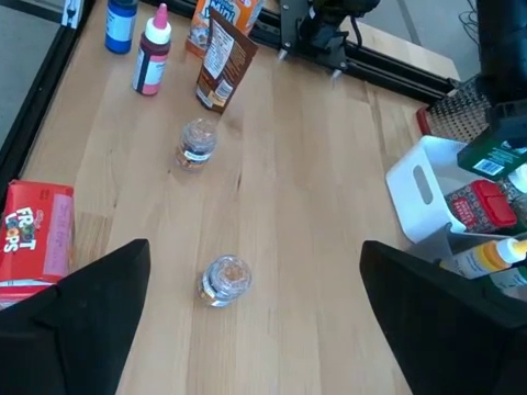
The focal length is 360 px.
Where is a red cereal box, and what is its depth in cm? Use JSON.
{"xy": [30, 237], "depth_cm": 21.5}
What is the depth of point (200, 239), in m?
0.394
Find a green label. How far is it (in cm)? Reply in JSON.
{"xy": [493, 154], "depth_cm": 41.1}
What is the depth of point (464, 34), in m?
3.057
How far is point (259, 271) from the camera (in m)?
0.400
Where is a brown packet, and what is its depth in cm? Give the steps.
Location: (226, 60)
Edges: (218, 112), (234, 26)
Size in the image = √((234 − 218)² + (112 − 26)²) = 87 px
Actual size ≈ 11.1 cm
Depth = focal length × actual size / size in the image = 360 × 11.1 / 87 = 45.9 cm
